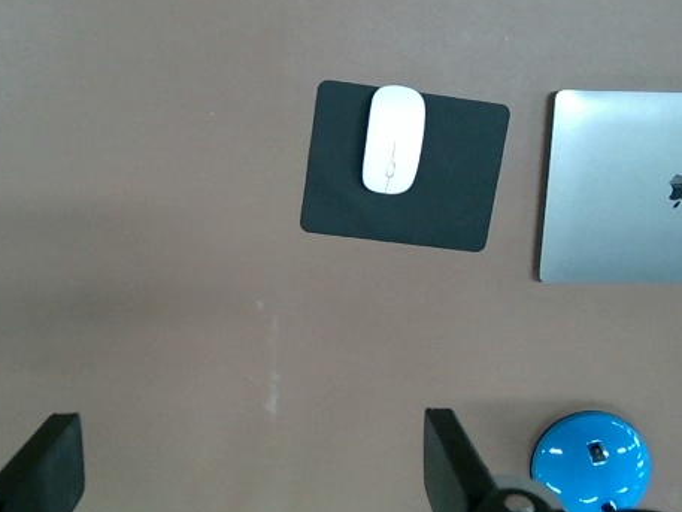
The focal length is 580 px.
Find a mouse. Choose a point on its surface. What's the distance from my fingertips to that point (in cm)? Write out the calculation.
Where the fingertips would meet: pixel (256, 420), depth: about 16.4 cm
Mouse: pixel (396, 120), depth: about 59.7 cm
Forward = object depth - fingertip depth = 59.7 - 16.4 = 43.3 cm
Right of the fingertips: about 11.7 cm
Down from the fingertips: about -14.7 cm
Distance = sqrt(forward^2 + right^2 + down^2) = sqrt(43.3^2 + 11.7^2 + (-14.7)^2) = 47.2 cm
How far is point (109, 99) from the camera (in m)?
0.595
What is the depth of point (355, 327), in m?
0.651
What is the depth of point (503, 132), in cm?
61.9
